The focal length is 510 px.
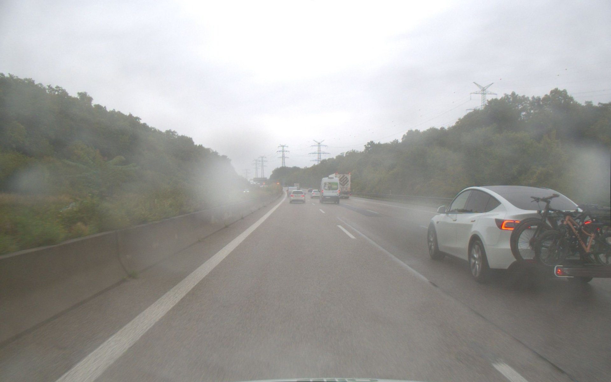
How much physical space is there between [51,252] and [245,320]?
8.25 feet

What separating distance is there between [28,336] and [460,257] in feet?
24.0

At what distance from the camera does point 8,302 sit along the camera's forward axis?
17.5 feet

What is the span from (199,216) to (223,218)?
5.30 meters

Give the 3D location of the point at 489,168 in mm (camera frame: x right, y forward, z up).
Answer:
(14790, 42389, 1533)

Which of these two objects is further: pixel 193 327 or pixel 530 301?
pixel 530 301

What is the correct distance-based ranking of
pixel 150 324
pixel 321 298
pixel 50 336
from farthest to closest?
pixel 321 298
pixel 150 324
pixel 50 336

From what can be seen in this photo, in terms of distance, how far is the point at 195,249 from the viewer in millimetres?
13148

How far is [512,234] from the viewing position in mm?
7410

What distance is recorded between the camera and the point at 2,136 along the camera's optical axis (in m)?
71.0

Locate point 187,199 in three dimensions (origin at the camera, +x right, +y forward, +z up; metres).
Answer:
(-3.82, 15.98, -0.33)

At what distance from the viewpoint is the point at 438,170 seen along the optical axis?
70953 millimetres

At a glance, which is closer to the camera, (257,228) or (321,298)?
(321,298)

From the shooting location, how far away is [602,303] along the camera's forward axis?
6.39 m

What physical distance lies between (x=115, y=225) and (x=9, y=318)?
3.94 m

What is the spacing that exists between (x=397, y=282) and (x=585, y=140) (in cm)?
361

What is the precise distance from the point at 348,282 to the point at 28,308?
485 centimetres

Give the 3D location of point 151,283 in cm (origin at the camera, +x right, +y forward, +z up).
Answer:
(-260, 842, -149)

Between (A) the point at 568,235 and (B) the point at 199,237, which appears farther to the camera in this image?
(B) the point at 199,237

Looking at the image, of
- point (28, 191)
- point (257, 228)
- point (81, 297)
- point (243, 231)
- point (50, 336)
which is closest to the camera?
point (50, 336)

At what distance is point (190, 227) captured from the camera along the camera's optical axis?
1447 centimetres

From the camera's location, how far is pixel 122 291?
7763 mm

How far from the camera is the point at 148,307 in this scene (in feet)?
22.1
